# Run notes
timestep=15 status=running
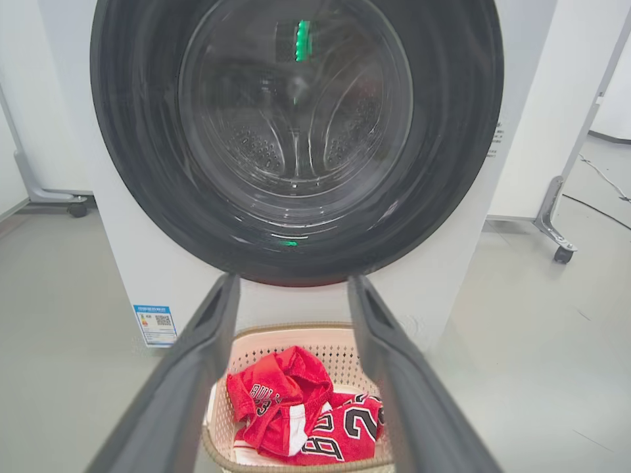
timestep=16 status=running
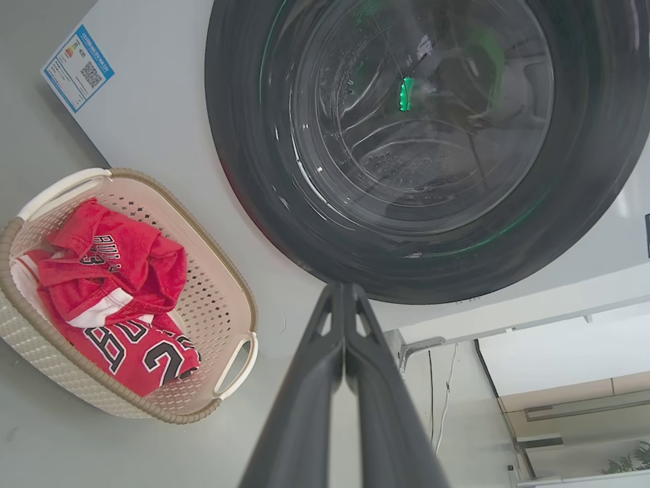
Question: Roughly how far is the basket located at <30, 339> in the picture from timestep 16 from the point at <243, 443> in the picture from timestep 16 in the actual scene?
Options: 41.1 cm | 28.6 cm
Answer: 41.1 cm

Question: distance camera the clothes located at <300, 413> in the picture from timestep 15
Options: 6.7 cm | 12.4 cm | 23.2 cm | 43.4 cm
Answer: 43.4 cm

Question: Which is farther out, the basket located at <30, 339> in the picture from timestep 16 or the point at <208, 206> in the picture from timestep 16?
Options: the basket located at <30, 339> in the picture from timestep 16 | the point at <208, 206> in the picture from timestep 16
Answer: the point at <208, 206> in the picture from timestep 16

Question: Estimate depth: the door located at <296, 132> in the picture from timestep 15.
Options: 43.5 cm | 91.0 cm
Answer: 43.5 cm

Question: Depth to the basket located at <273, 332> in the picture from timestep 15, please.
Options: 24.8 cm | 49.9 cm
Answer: 49.9 cm

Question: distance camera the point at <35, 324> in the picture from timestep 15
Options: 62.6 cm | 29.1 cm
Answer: 62.6 cm

